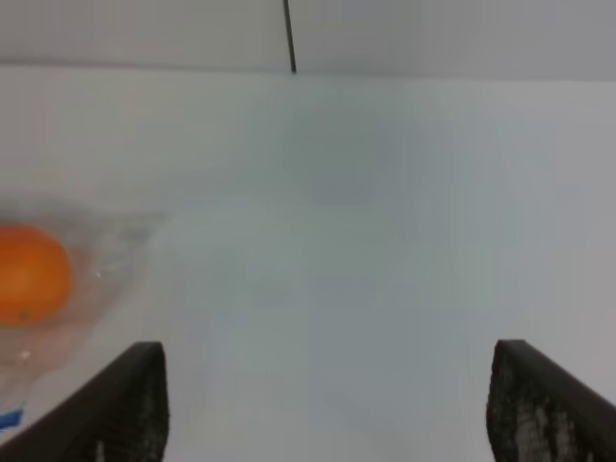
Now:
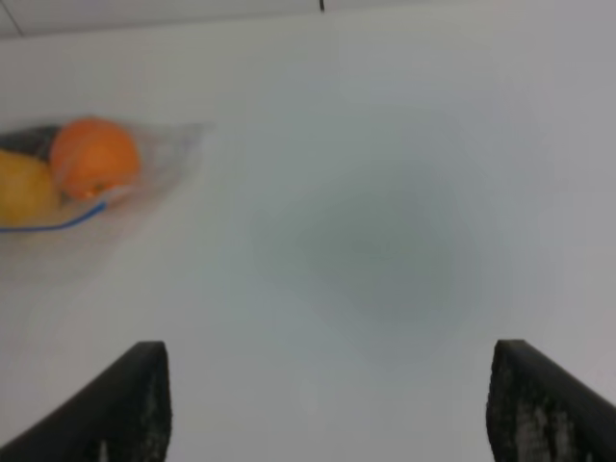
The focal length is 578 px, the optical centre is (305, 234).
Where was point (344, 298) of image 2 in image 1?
out of view
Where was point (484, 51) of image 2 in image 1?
[477, 147]
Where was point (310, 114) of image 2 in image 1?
[280, 209]
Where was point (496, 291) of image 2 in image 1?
out of view
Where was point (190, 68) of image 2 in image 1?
[143, 128]
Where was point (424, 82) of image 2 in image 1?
[410, 182]
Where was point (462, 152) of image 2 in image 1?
[446, 284]
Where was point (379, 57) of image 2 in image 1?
[361, 140]
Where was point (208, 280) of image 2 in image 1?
hidden
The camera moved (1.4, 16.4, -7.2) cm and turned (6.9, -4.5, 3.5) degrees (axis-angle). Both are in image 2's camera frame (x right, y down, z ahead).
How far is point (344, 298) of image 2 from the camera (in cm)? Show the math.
Match in image 1: out of view, so can't triangulate
Depth ≈ 45.8 cm
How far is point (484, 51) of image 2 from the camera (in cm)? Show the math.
Match in image 1: (477, 147)
Lens distortion: small
With the camera's turn undone = (477, 147) rotated by (-6.9, 4.5, -3.5) degrees = (522, 204)
Shift in y = 204 - 51 = 153 px
Pixels from centre = 204 - 234 = -30 px
Depth = (focal length × move down - pixels from centre × move ahead) / shift = (578 × 16.4 - (-30) × (-7.2)) / 153 = (9479.2 - 216) / 153 = 9263.2 / 153 = 60.5 cm
